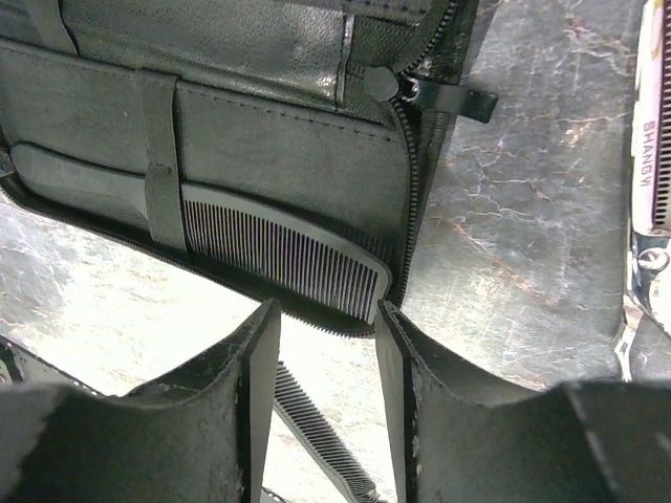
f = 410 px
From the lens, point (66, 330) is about thirty centimetres away.
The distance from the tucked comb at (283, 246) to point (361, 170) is five centimetres.
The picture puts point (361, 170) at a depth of fourteen centimetres.
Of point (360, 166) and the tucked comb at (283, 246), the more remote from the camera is the tucked comb at (283, 246).
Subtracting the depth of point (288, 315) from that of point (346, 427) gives four centimetres.
